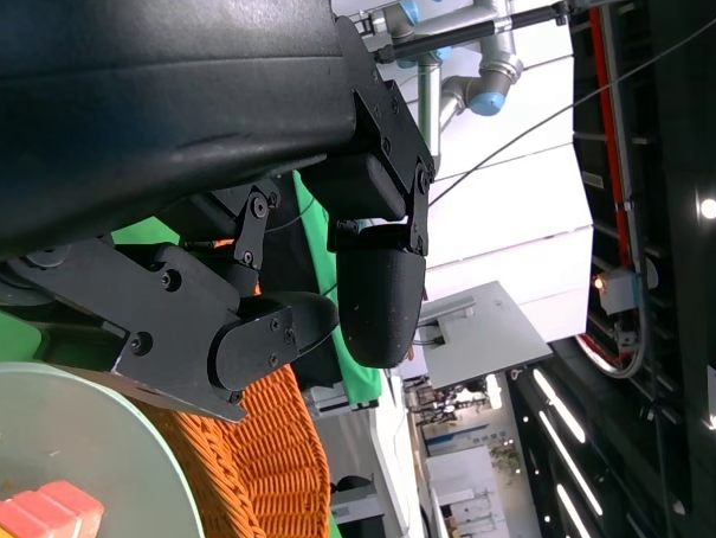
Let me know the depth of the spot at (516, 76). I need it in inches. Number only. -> 61.9
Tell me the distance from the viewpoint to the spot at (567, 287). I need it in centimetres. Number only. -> 219.8
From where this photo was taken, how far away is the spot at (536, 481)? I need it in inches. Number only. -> 190.0
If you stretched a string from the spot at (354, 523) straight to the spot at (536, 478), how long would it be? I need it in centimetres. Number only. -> 434.6
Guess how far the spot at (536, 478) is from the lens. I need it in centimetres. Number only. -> 482.1
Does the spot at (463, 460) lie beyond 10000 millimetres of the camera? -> no
